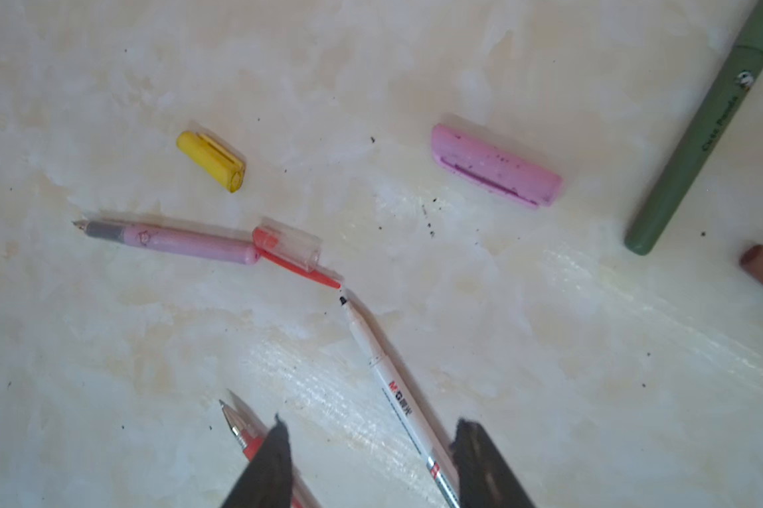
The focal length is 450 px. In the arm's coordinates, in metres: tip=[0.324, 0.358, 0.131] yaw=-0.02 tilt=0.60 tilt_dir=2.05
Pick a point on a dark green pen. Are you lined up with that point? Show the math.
Dark green pen: pixel (744, 69)
Going straight down, the gripper lands at: (446, 324)
Gap right in the picture: about 0.112 m
Gap up in the picture: about 0.096 m
Picture right, in the arm's axes = (cos(yaw), sin(yaw)) = (cos(-0.02), sin(-0.02)) = (1.000, -0.020)
Picture up, in the arm's axes = (-sin(yaw), cos(yaw)) = (0.020, 1.000)
Move = gap right * picture right + gap up * picture up = 0.112 * (1.000, -0.020) + 0.096 * (0.020, 1.000) = (0.114, 0.094) m
New position = tip + move = (0.324, 0.358) + (0.114, 0.094) = (0.438, 0.452) m
Length of the move = sqrt(0.114^2 + 0.094^2) = 0.148 m
Lined up (within 0.02 m)? 0.148 >= 0.02, so no
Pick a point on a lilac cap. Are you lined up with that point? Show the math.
Lilac cap: pixel (495, 164)
Going straight down, the gripper lands at: (446, 324)
Gap right in the picture: about 0.024 m
Gap up in the picture: about 0.067 m
Picture right, in the arm's axes = (cos(yaw), sin(yaw)) = (cos(-0.02), sin(-0.02)) = (1.000, -0.020)
Picture up, in the arm's axes = (-sin(yaw), cos(yaw)) = (0.020, 1.000)
Move = gap right * picture right + gap up * picture up = 0.024 * (1.000, -0.020) + 0.067 * (0.020, 1.000) = (0.025, 0.067) m
New position = tip + move = (0.324, 0.358) + (0.025, 0.067) = (0.349, 0.425) m
Length of the move = sqrt(0.025^2 + 0.067^2) = 0.072 m
Lined up (within 0.02 m)? 0.072 >= 0.02, so no
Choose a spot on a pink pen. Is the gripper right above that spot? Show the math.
Pink pen: pixel (171, 238)
Going straight down, the gripper lands at: (446, 324)
Gap right in the picture: about -0.146 m
Gap up in the picture: about 0.036 m
Picture right, in the arm's axes = (cos(yaw), sin(yaw)) = (cos(-0.02), sin(-0.02)) = (1.000, -0.020)
Picture up, in the arm's axes = (-sin(yaw), cos(yaw)) = (0.020, 1.000)
Move = gap right * picture right + gap up * picture up = -0.146 * (1.000, -0.020) + 0.036 * (0.020, 1.000) = (-0.145, 0.039) m
New position = tip + move = (0.324, 0.358) + (-0.145, 0.039) = (0.179, 0.397) m
Length of the move = sqrt((-0.145)^2 + 0.039^2) = 0.150 m
Lined up (within 0.02 m)? 0.150 >= 0.02, so no
